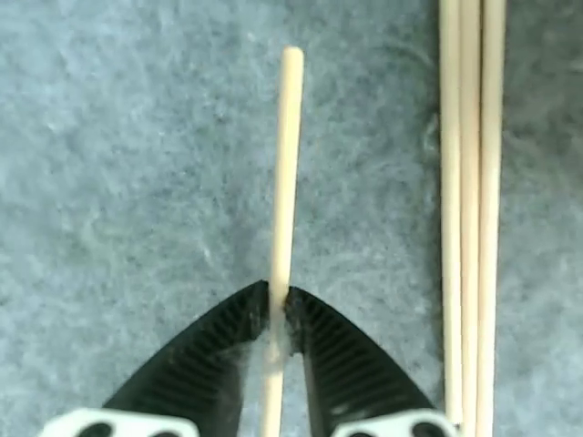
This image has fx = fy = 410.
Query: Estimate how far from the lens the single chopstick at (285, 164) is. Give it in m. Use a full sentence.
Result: The range from the camera to the single chopstick at (285, 164) is 0.125 m.
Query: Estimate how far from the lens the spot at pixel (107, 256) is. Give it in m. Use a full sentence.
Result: The range from the camera to the spot at pixel (107, 256) is 0.131 m.
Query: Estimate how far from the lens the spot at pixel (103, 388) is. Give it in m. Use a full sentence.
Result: The range from the camera to the spot at pixel (103, 388) is 0.140 m.
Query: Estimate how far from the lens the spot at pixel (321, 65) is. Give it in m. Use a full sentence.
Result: The range from the camera to the spot at pixel (321, 65) is 0.123 m.
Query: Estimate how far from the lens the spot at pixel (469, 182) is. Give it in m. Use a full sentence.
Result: The range from the camera to the spot at pixel (469, 182) is 0.131 m.
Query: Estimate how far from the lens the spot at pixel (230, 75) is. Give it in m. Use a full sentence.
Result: The range from the camera to the spot at pixel (230, 75) is 0.122 m.
